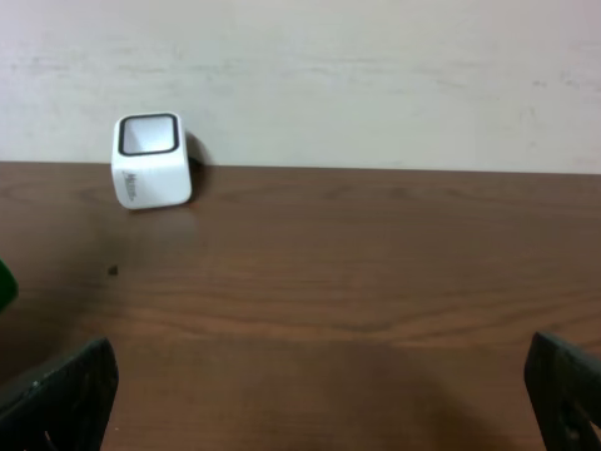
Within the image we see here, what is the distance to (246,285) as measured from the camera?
0.377 metres

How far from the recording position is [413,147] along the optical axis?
22.74 inches

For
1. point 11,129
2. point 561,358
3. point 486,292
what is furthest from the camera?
point 11,129

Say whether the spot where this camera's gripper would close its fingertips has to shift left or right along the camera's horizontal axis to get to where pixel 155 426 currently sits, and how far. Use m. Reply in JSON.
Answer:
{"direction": "left", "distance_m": 0.095}

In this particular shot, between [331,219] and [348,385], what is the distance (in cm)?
22.6

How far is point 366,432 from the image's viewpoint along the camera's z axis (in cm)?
24.9

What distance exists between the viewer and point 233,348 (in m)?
0.311

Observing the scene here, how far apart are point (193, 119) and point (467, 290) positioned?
1.425ft

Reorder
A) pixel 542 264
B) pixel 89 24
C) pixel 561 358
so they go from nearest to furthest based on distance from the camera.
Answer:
pixel 561 358
pixel 542 264
pixel 89 24

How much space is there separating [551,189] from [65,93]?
0.688m

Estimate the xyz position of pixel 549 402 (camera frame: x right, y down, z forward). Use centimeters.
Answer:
(5.4, 3.8, 8.5)

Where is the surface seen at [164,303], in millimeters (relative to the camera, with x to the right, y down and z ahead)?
(-118, 68, 357)

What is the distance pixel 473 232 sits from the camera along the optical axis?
17.48 inches

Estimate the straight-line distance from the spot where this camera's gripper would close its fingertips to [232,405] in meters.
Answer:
0.200

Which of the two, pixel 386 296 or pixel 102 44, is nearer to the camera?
pixel 386 296

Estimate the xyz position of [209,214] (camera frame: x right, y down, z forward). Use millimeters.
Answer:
(-108, -13, 492)

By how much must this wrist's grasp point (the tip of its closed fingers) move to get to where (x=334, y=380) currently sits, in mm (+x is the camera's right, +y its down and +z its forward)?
(21, 74, 189)

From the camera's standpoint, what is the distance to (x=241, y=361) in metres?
0.301

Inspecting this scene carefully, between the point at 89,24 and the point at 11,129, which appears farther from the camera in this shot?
the point at 11,129

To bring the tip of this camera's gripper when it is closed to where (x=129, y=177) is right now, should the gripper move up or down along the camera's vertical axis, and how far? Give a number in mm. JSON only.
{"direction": "up", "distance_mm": 90}

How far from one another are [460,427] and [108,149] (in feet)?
1.949

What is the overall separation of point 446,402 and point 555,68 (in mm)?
462

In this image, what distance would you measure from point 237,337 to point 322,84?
1.201ft

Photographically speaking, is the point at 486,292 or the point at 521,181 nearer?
the point at 486,292

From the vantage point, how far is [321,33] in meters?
0.513

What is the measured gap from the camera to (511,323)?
0.322 meters

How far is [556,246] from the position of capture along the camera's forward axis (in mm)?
416
